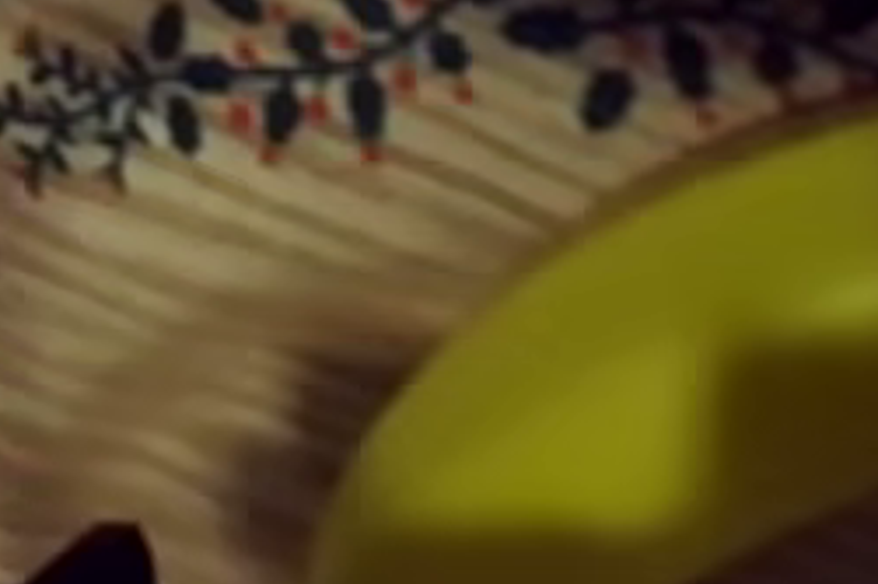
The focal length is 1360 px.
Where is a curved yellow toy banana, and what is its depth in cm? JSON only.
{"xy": [823, 344], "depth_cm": 11.7}
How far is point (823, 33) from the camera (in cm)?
13.2
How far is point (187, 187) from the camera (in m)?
0.167
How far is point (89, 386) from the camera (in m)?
0.186
